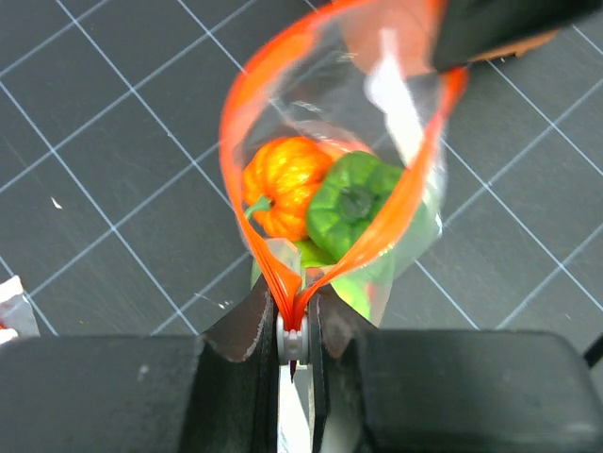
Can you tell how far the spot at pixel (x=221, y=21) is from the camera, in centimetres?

I'd say 40.9cm.

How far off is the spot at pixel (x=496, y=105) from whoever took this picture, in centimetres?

About 39.6cm from the camera.

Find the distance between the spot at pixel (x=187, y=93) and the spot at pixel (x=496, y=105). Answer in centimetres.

I get 33.2cm.

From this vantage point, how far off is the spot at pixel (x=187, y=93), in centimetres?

Roughly 39.4cm from the viewpoint.

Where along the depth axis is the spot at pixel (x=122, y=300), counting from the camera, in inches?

Maybe 14.1in.

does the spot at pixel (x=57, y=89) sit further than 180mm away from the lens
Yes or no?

Yes

